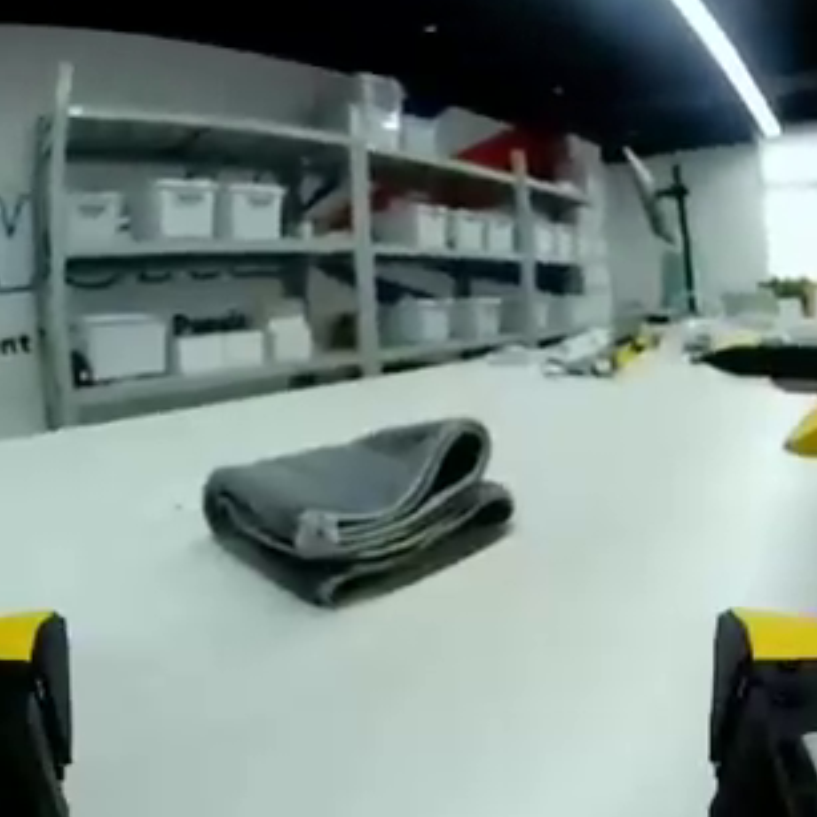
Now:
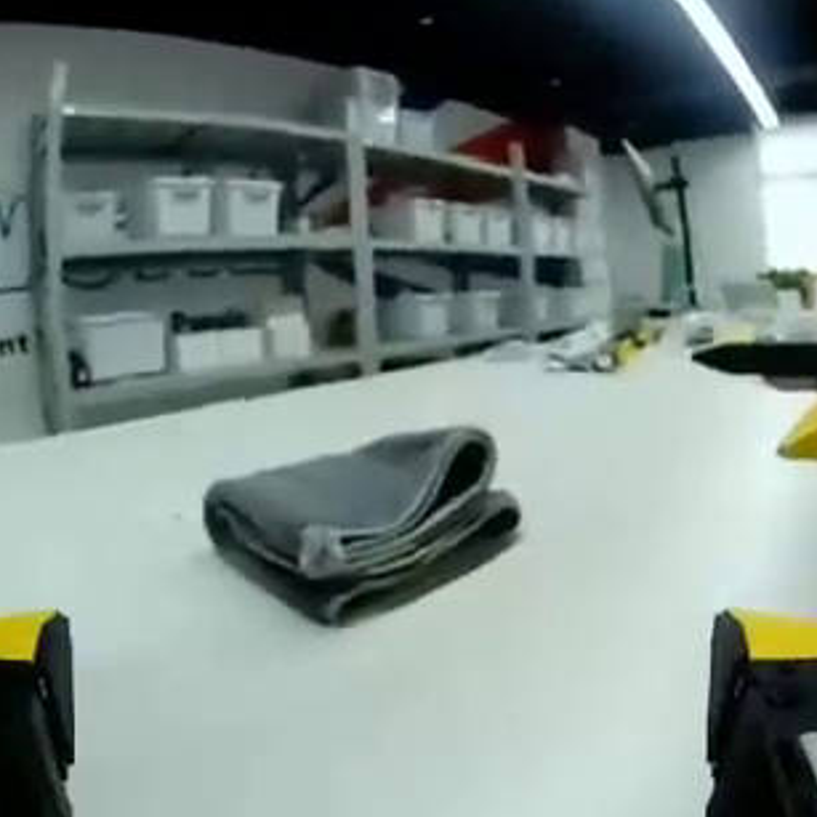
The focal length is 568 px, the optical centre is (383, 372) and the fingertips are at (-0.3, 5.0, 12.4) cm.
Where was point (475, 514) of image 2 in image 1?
[468, 503]
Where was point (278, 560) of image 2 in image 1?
[274, 543]
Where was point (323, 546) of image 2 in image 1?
[319, 529]
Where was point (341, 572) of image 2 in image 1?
[336, 554]
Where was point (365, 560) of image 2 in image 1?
[360, 543]
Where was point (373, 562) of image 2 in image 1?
[368, 546]
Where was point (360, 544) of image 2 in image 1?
[356, 528]
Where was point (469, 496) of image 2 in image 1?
[463, 485]
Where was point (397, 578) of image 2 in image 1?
[392, 562]
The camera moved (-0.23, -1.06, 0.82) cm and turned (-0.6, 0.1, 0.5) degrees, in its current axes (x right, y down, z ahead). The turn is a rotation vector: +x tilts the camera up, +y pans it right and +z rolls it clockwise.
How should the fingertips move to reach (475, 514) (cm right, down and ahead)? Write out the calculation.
Same point in image 1: (468, 503)
Lens distortion: too large to triangulate
Depth by eye ≈ 37.4 cm
Right of the camera ≈ 6.3 cm
Down from the camera ≈ 9.7 cm
Offset = (right, down, depth) - fingertips = (6.3, 9.7, 37.4) - (-0.3, 5.0, 12.4) = (6.6, 4.7, 25.0) cm
Between the fingers? no
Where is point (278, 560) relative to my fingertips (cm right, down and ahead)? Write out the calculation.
Same point in image 1: (274, 543)
Lens distortion: too large to triangulate
Depth by eye ≈ 33.5 cm
Right of the camera ≈ -6.5 cm
Down from the camera ≈ 11.6 cm
Offset = (right, down, depth) - fingertips = (-6.5, 11.6, 33.5) - (-0.3, 5.0, 12.4) = (-6.2, 6.6, 21.1) cm
Between the fingers? no
